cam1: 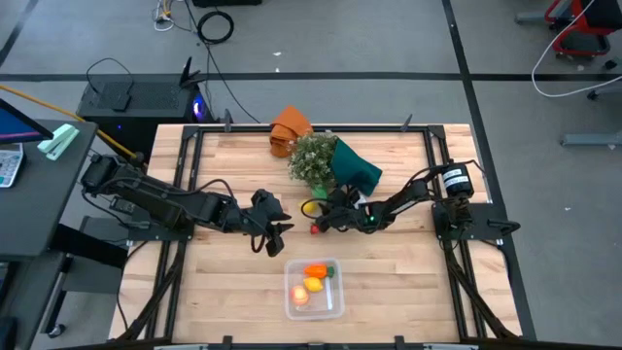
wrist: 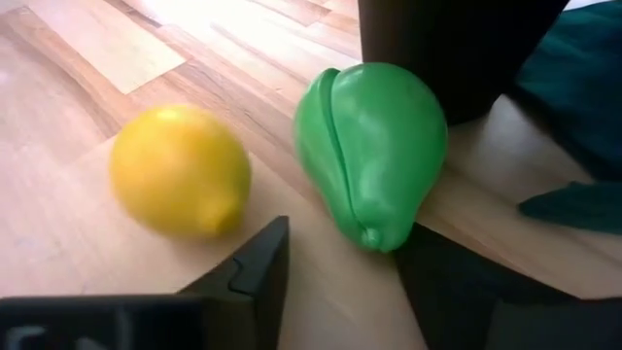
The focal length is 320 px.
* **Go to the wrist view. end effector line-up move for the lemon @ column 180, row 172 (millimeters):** left: 48, then up: 25
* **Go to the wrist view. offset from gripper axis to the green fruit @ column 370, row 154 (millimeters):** right: 6, then up: 32
